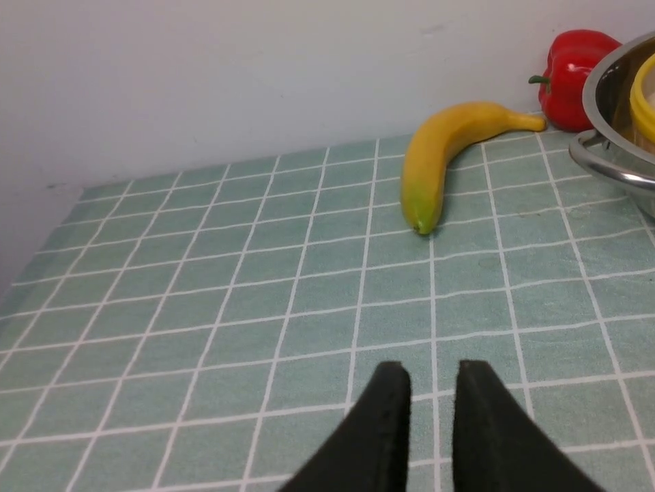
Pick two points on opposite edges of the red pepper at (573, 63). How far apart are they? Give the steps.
True size ≈ 7.7 cm
Endpoints: (553, 123), (586, 29)
Apparent size = √((586 − 553)² + (123 − 29)²) = 100 px
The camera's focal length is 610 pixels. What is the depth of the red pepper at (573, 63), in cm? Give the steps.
Depth = focal length × true size ÷ apparent size = 610 × 7.7 ÷ 100 = 47.0 cm
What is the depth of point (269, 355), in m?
0.355
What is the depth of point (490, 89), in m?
0.539
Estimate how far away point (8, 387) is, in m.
0.369
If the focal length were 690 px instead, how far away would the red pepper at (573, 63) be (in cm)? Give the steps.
Depth = focal length × true size ÷ apparent size = 690 × 7.7 ÷ 100 = 53.1 cm
